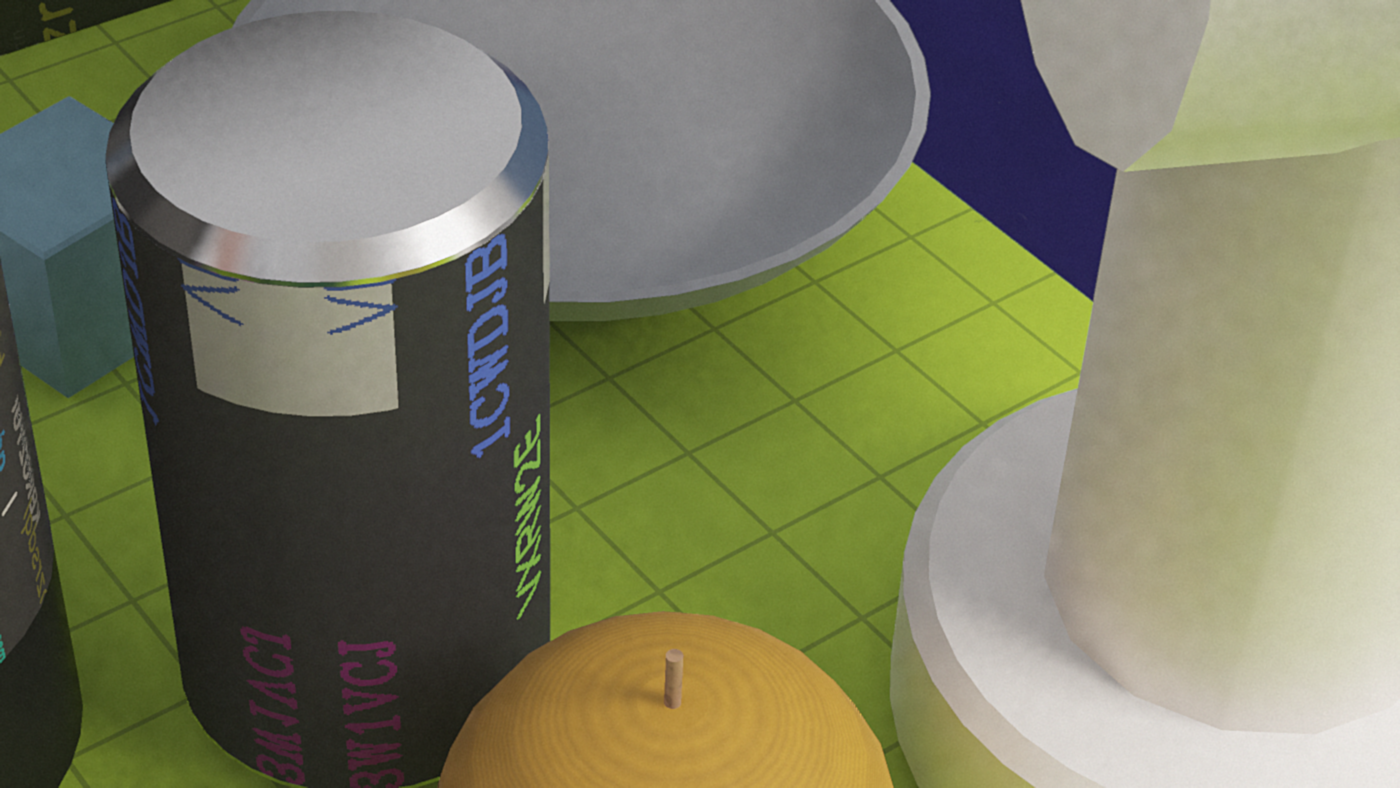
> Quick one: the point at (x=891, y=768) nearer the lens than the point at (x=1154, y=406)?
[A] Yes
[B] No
[B] No
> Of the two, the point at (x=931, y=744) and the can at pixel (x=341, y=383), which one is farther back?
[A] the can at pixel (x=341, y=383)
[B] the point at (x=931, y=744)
[B] the point at (x=931, y=744)
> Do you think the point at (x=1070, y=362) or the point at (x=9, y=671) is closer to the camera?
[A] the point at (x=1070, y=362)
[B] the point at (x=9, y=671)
[B] the point at (x=9, y=671)
